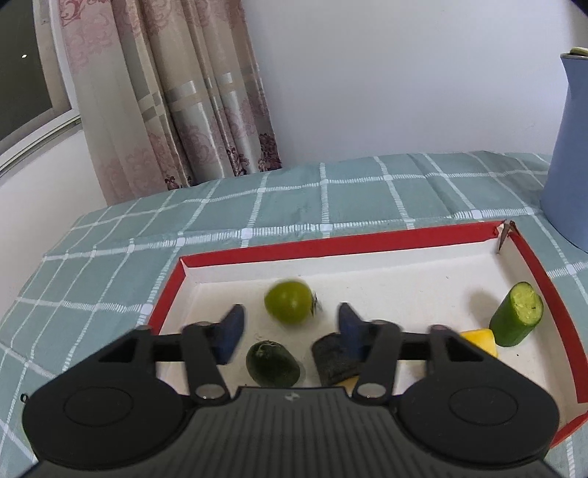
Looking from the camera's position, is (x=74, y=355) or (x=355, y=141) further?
(x=355, y=141)

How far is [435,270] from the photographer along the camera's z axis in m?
0.216

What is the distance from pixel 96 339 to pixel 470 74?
121.2 cm

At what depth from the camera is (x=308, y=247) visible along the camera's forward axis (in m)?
0.234

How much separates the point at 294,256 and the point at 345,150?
3.093 ft

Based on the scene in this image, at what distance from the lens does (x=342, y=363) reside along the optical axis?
0.467 feet

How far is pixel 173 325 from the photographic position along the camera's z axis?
21.8 cm

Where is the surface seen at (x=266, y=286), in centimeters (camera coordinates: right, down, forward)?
(-2.2, 3.7, 24.4)

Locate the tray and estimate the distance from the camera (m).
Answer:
(331, 241), 0.230 m

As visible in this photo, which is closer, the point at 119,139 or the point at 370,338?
the point at 370,338

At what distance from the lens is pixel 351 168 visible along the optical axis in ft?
1.301

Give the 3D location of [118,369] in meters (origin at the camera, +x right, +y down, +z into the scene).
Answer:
(-0.049, 0.036, 0.061)

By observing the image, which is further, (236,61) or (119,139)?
(236,61)

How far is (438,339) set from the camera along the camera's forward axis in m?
0.077

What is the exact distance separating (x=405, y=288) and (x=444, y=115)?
0.945m

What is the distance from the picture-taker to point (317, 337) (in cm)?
19.5

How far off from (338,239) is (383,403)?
0.177 m

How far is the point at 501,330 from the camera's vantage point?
0.477 feet
